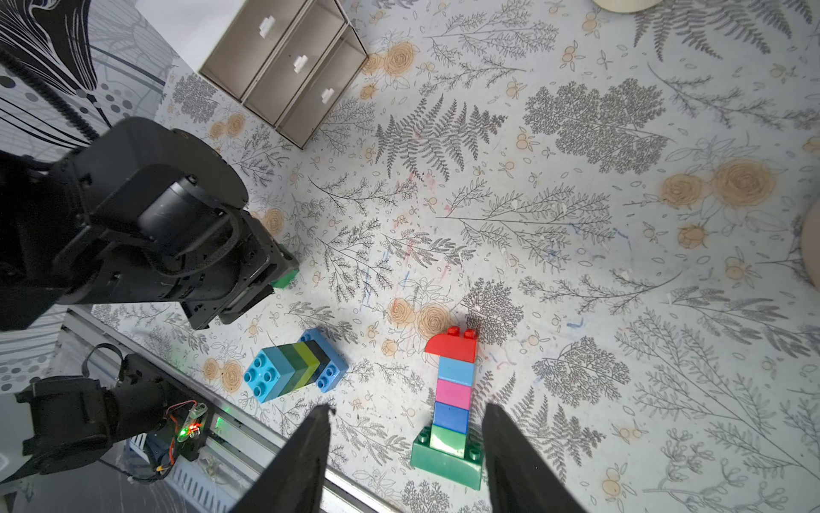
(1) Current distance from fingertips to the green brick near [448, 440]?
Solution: 19.6 cm
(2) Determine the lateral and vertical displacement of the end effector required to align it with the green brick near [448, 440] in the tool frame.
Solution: 3.7 cm to the right, 16.5 cm down
